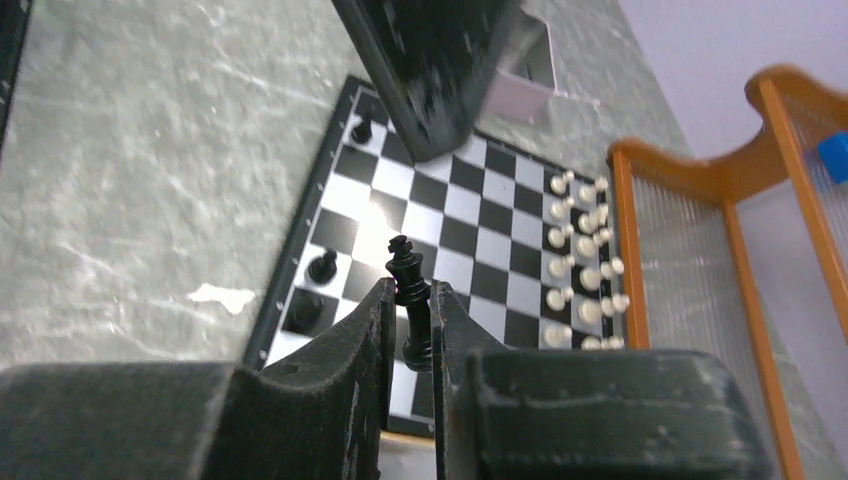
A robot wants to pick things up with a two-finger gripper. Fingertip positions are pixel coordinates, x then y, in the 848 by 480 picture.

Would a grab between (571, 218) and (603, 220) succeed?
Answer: Yes

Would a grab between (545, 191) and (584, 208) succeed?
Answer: No

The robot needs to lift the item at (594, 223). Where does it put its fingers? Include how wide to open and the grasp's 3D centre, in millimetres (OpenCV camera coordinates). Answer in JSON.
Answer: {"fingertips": [[571, 211], [605, 234]], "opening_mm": 41, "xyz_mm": [149, -14, 412]}

